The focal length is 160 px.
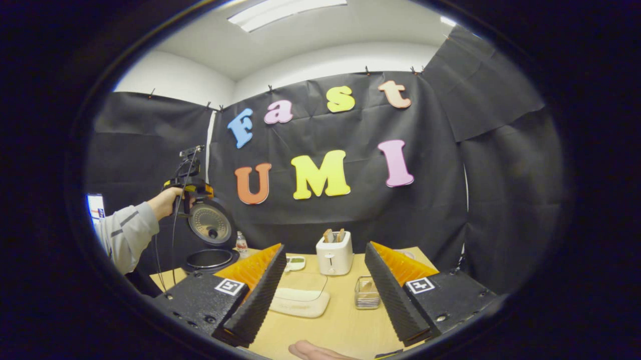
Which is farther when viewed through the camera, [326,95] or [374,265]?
[326,95]

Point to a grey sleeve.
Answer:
(124, 232)

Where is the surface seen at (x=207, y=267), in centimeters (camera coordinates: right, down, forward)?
(-35.4, 29.6, 33.7)

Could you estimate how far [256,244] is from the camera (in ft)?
3.303

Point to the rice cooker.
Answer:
(209, 259)

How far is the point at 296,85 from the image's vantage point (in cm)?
106.6

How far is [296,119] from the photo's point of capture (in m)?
1.047

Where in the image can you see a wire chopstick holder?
(367, 293)

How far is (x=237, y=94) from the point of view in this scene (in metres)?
1.662

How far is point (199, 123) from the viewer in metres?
1.041

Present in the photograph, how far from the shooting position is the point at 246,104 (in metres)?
1.156

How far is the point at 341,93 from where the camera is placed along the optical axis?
99.5 cm

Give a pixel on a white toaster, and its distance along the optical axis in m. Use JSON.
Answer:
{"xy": [333, 255], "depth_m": 0.554}

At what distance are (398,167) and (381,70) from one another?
97.7cm

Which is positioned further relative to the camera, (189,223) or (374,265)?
(189,223)

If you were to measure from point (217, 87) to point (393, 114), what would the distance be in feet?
7.525

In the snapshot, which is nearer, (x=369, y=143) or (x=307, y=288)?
(x=307, y=288)

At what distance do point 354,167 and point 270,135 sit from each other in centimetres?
64.6

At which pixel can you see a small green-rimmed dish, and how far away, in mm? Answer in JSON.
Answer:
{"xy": [296, 262], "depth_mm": 705}

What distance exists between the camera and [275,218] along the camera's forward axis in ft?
3.296

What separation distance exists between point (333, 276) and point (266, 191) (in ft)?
2.426

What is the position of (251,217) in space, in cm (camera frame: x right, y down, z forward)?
(-50.0, 26.9, 103.8)
